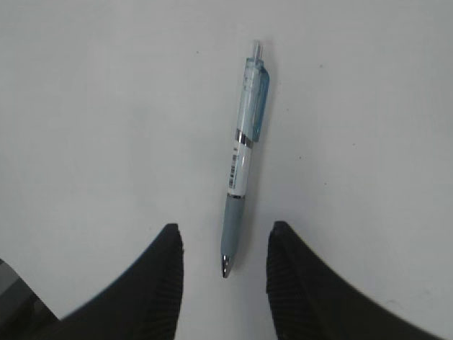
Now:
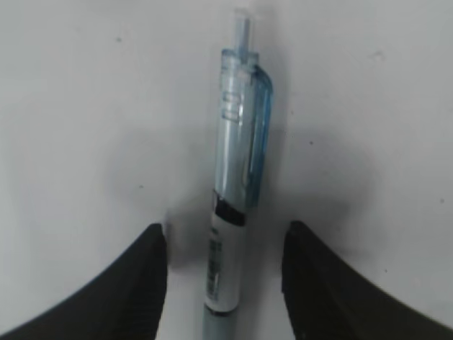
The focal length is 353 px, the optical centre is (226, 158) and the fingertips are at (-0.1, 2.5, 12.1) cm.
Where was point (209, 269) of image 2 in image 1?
[231, 171]
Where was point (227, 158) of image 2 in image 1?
[245, 109]
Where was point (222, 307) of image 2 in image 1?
[237, 192]
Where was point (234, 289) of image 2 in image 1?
[244, 183]
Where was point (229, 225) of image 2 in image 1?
[243, 145]
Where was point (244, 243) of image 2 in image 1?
[250, 158]
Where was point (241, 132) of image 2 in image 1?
[252, 97]
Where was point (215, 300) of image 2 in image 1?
[233, 188]
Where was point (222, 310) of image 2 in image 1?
[237, 194]
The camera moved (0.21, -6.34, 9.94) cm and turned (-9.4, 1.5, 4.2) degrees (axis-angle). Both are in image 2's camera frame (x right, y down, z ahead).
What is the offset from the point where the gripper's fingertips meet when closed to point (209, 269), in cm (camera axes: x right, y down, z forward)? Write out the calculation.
Same point in image 1: (231, 171)
Lens distortion: small
Without the rotation = (231, 171) rotated by (9.4, -1.5, -4.2) degrees = (221, 113)
Shift in y = 113 - 269 = -156 px
Pixels from centre = 113 - 158 = -45 px
Depth = (focal length · move down - pixels from centre · move ahead) / shift = (353 · (-6.34) - (-45) · 9.94) / (-156) = (-2238.02 - (-447.3)) / (-156) = -1790.72 / (-156) = 11.5 cm
Right of the camera = (x - centre x) · depth / focal length = (209 - 226) · 11.5 / 353 = -0.6 cm
Down from the camera = (y - centre y) · depth / focal length = (269 - 158) · 11.5 / 353 = 3.6 cm
Offset = (right, down, depth) - fingertips = (-0.6, 3.6, 11.5) - (-0.1, 2.5, 12.1) = (-0.5, 1.1, -0.6) cm
Would closing now pinch that exact spot? yes
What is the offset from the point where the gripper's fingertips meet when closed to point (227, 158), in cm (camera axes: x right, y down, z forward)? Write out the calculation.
Same point in image 1: (245, 109)
Lens distortion: small
Without the rotation = (245, 109) rotated by (9.4, -1.5, -4.2) degrees = (230, 47)
Shift in y = 47 - 158 = -111 px
Pixels from centre = 47 - 158 = -111 px
Depth = (focal length · move down - pixels from centre · move ahead) / shift = (353 · (-6.34) - (-111) · 9.94) / (-111) = (-2238.02 - (-1103.34)) / (-111) = -1134.68 / (-111) = 10.2 cm
Right of the camera = (x - centre x) · depth / focal length = (227 - 226) · 10.2 / 353 = 0.0 cm
Down from the camera = (y - centre y) · depth / focal length = (158 - 158) · 10.2 / 353 = 0.0 cm
Offset = (right, down, depth) - fingertips = (0.0, 0.0, 10.2) - (-0.1, 2.5, 12.1) = (0.1, -2.5, -1.9) cm
Would closing now pinch that exact spot? no
